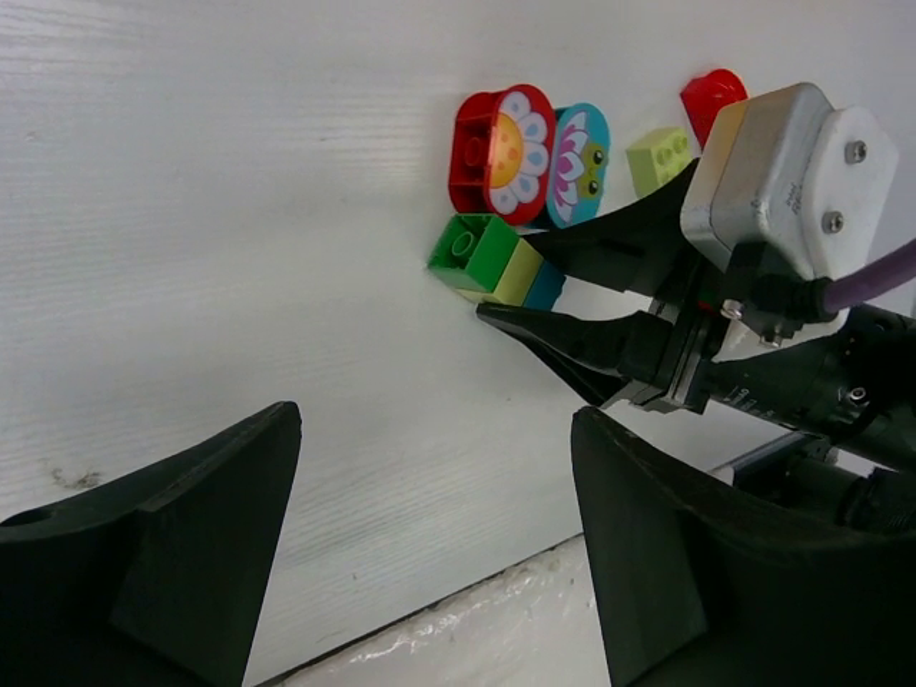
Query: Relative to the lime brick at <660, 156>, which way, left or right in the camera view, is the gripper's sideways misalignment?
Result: Left
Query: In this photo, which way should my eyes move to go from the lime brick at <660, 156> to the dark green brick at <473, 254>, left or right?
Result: Left
